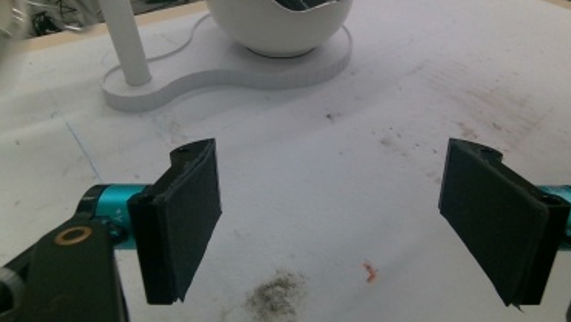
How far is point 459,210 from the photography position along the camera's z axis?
0.316 ft

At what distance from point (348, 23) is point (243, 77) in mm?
185

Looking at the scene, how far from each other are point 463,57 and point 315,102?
197 millimetres

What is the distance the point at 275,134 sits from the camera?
26.2cm

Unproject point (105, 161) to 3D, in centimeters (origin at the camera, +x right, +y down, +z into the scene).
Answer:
(-12.4, 0.0, 23.7)

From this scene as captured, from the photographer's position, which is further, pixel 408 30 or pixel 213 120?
pixel 408 30

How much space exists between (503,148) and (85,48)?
399mm

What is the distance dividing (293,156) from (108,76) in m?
0.176

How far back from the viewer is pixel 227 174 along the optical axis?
232 mm

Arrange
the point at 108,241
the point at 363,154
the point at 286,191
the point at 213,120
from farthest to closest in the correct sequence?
1. the point at 213,120
2. the point at 363,154
3. the point at 286,191
4. the point at 108,241

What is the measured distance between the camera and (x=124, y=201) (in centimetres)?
8.0

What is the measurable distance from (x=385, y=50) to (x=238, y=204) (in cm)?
25.5

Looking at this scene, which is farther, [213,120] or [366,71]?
[366,71]

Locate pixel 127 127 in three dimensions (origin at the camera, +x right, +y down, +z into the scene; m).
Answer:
(-0.121, -0.026, 0.262)

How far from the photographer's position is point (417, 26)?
16.24 inches

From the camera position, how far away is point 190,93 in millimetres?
295

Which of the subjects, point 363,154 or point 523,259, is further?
point 363,154

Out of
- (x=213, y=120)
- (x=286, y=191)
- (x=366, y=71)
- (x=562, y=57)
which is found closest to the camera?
(x=286, y=191)

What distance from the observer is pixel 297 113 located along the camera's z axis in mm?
282

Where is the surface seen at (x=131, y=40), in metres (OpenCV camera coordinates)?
(-0.116, -0.092, 0.258)

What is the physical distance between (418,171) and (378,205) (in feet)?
0.155

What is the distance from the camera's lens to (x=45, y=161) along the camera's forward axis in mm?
236

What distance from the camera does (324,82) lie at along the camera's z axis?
315 millimetres
